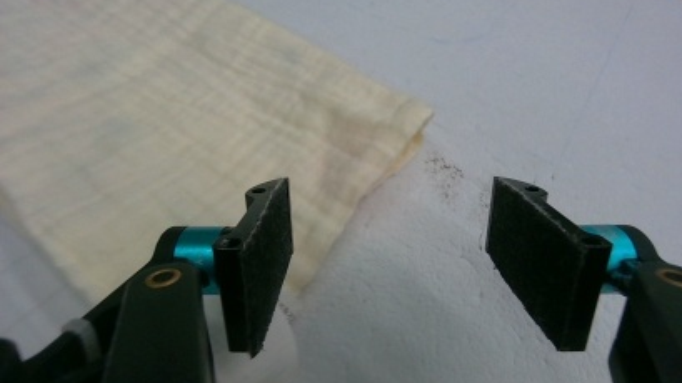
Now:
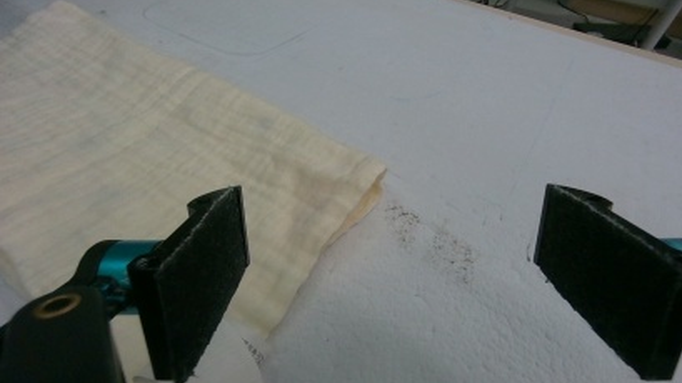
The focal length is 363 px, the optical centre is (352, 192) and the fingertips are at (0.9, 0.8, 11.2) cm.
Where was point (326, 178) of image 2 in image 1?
[365, 120]
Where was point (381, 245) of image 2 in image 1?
[421, 200]
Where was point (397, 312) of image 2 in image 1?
[441, 274]
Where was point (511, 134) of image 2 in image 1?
[563, 85]
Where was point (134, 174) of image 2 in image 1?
[143, 106]
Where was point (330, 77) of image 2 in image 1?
[364, 9]
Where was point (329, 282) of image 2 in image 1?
[364, 237]
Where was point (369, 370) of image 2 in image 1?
[411, 336]
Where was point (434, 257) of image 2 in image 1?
[480, 216]
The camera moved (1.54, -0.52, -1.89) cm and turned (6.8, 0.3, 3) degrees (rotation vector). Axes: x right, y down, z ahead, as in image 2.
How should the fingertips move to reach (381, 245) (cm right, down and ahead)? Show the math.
Match in image 1: (421, 200)
Lens distortion: small
Without the rotation = (421, 200) rotated by (-6.8, -0.3, -3) degrees = (421, 240)
Shift in x = 421 - 381 = 40 px
Pixels from centre = 421 - 352 = 69 px
Depth = (focal length * move right - pixels from centre * move ahead) / shift = (363 * 1.54 - 69 * (-1.89)) / 40 = (559.02 - (-130.41)) / 40 = 689.43 / 40 = 17.2 cm
Right of the camera = (x - centre x) * depth / focal length = (381 - 352) * 17.2 / 363 = 1.4 cm
Down from the camera = (y - centre y) * depth / focal length = (245 - 192) * 17.2 / 363 = 2.5 cm
From the fingertips = (right, down, depth) - fingertips = (1.4, 2.5, 17.2) - (0.9, 0.8, 11.2) = (0.5, 1.7, 6.0) cm
If I closed now, would that point be between the fingertips? no
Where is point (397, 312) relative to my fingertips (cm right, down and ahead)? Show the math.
Match in image 1: (441, 274)
Lens distortion: small
Without the rotation = (441, 274) rotated by (-6.8, -0.3, -3) degrees = (447, 316)
Shift in x = 447 - 397 = 50 px
Pixels from centre = 447 - 352 = 95 px
Depth = (focal length * move right - pixels from centre * move ahead) / shift = (363 * 1.54 - 95 * (-1.89)) / 50 = (559.02 - (-179.55)) / 50 = 738.57 / 50 = 14.8 cm
Right of the camera = (x - centre x) * depth / focal length = (397 - 352) * 14.8 / 363 = 1.8 cm
Down from the camera = (y - centre y) * depth / focal length = (312 - 192) * 14.8 / 363 = 4.9 cm
From the fingertips = (right, down, depth) - fingertips = (1.8, 4.9, 14.8) - (0.9, 0.8, 11.2) = (0.9, 4.1, 3.6) cm
If I closed now, would that point be between the fingertips? no
